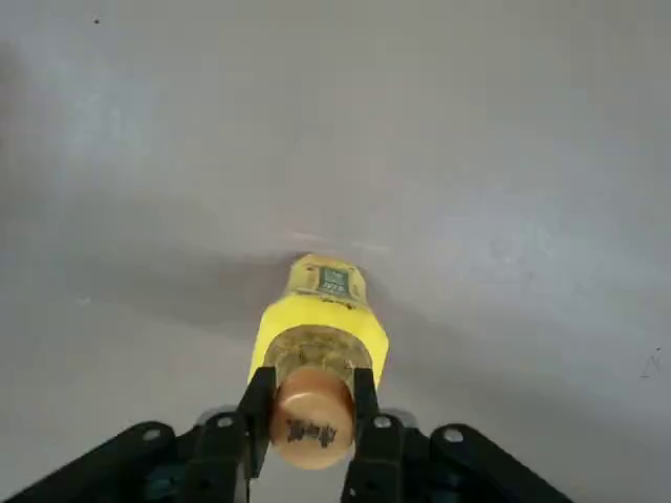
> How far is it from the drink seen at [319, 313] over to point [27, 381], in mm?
304 millimeters.
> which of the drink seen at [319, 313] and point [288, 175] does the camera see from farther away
Point [288, 175].
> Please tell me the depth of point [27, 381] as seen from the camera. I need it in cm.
33.7 centimeters.
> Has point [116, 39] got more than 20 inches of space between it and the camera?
No.
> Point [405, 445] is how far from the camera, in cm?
10.5 centimeters.
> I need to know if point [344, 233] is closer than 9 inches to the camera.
No.
